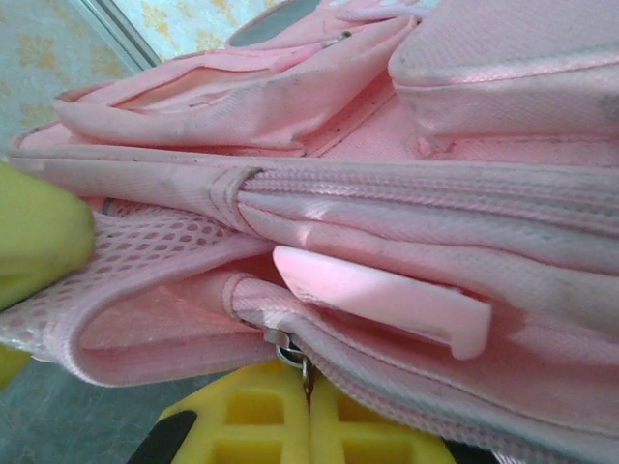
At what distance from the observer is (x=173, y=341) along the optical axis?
0.253ft

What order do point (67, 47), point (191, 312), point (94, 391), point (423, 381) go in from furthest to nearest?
point (67, 47) → point (94, 391) → point (191, 312) → point (423, 381)

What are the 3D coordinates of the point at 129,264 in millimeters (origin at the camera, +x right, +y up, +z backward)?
(-36, -7, -73)

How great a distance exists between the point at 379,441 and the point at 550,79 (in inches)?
2.67

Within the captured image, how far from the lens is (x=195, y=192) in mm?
81

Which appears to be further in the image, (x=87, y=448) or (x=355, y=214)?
(x=87, y=448)

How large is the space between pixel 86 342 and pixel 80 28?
0.69m

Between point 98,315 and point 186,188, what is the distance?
31mm

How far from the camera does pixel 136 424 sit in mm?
222

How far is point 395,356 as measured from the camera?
0.06 metres

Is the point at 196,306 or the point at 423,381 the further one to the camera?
the point at 196,306

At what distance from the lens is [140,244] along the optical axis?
0.253ft

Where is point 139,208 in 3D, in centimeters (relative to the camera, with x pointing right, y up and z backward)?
(-4.4, 0.5, -9.6)

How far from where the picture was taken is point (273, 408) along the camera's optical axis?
2.82 inches

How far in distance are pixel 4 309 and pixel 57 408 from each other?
0.27 metres

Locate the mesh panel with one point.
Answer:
[145, 256]

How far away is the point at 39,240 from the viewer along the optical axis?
6.4 centimetres

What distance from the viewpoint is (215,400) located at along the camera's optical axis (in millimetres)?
67
